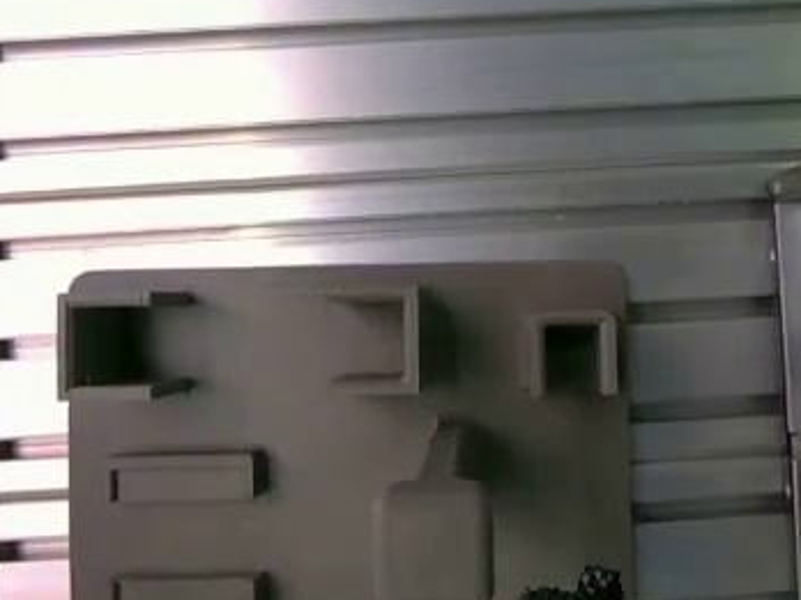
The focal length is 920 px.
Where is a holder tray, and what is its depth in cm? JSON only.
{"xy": [281, 401], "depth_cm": 35.2}
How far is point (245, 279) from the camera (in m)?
0.354
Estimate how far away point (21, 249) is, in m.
0.362
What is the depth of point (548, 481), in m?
0.355
